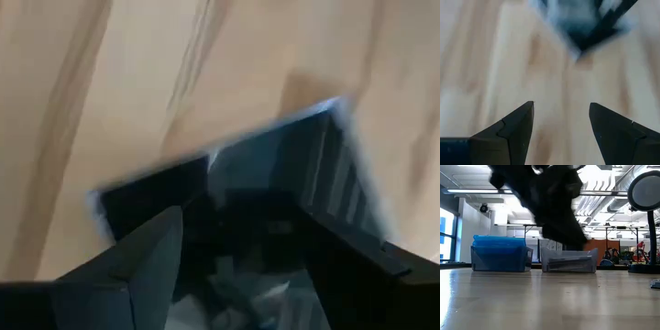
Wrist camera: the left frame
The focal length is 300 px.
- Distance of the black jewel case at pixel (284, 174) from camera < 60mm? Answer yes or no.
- No.
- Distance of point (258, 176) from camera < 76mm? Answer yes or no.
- No.
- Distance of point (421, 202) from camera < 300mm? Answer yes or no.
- Yes.
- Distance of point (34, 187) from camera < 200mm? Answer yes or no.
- Yes.
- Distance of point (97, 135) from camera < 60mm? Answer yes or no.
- No.
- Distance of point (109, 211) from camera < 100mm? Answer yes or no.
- No.
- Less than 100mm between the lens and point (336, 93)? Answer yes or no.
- No.
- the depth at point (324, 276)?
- That's 85mm.
